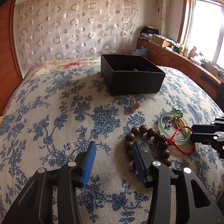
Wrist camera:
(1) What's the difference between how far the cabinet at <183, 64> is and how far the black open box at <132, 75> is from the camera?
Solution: By about 89.9 centimetres.
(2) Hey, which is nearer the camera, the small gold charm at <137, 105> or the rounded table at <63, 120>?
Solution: The rounded table is closest.
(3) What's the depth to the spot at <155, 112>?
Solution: 19.9 centimetres or so.
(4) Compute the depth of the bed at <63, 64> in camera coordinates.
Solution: 107.1 centimetres or so.
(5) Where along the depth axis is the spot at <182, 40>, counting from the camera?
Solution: It's 129.8 centimetres away.
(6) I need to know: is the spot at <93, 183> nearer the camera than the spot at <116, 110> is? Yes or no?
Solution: yes
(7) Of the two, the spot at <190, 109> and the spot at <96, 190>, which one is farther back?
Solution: My answer is the spot at <190, 109>.
